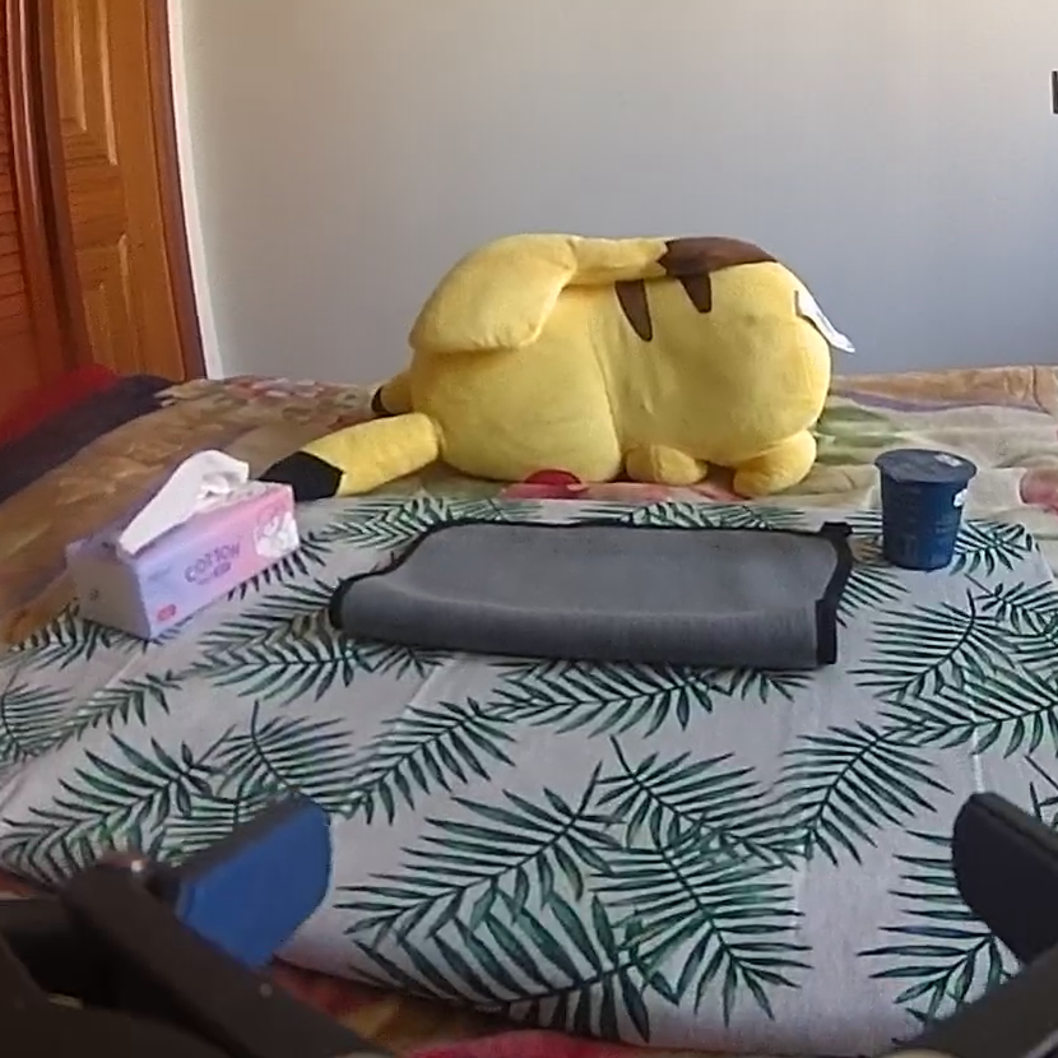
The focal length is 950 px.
what move in the camera's directions, left/right, up/down and forward/back, gets the dark blue cup seen at x=920, y=485 to where the tissue box seen at x=148, y=588 is?
left: 0.504 metres, down: 0.068 metres and back: 0.044 metres
In image coordinates, is the dark blue cup located right or left of the grey towel seen at x=630, y=593?
right
With the gripper camera view in mind, would the dark blue cup be wider than 0.1 metres?
no
